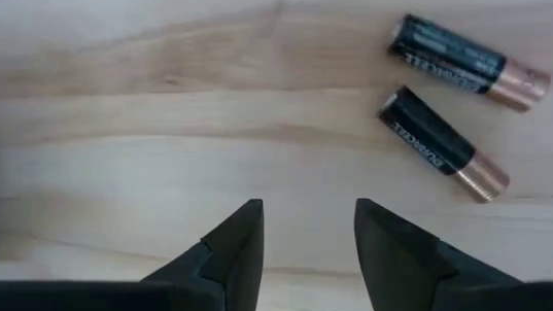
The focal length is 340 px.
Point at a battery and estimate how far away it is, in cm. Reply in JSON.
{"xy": [441, 53], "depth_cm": 10.5}
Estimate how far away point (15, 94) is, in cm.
15.3
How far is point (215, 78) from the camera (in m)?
0.132
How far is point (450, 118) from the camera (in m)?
0.119
